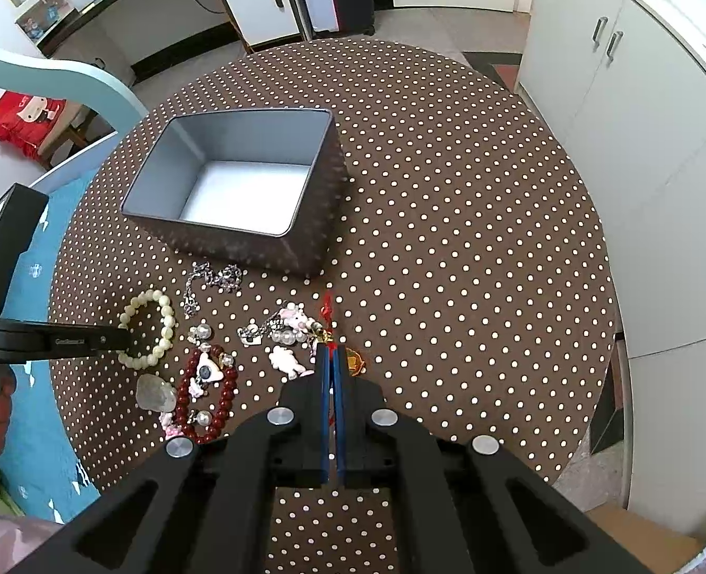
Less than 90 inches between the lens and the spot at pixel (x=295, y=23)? yes
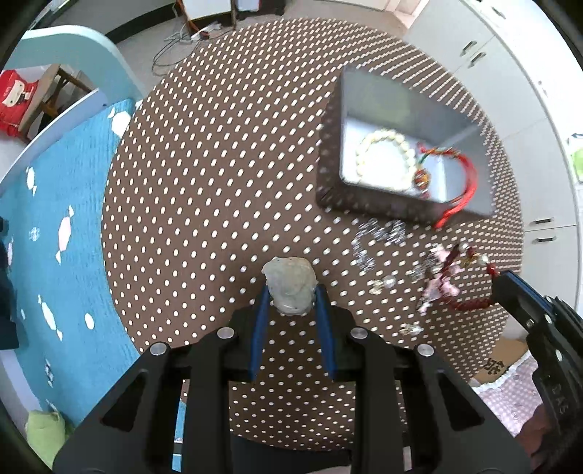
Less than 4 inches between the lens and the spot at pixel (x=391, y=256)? no
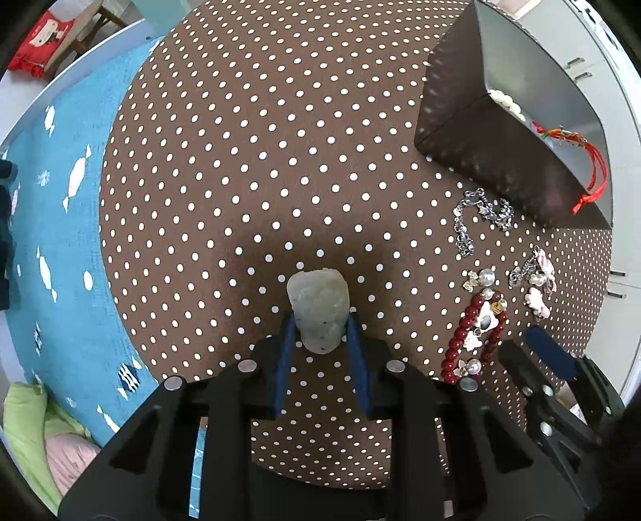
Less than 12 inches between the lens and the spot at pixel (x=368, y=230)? yes
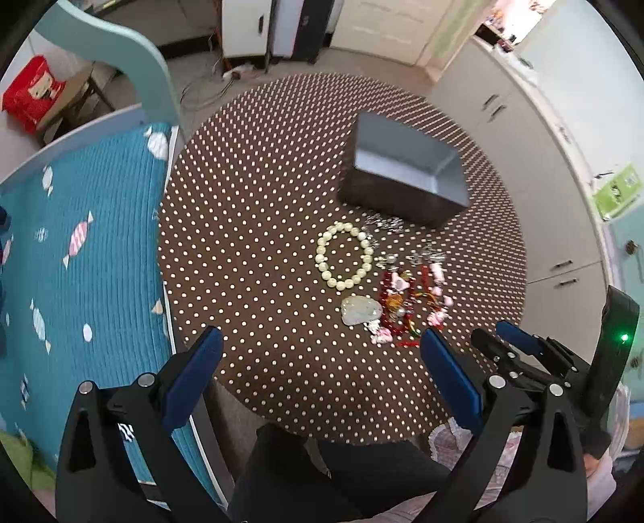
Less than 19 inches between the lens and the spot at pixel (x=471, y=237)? yes
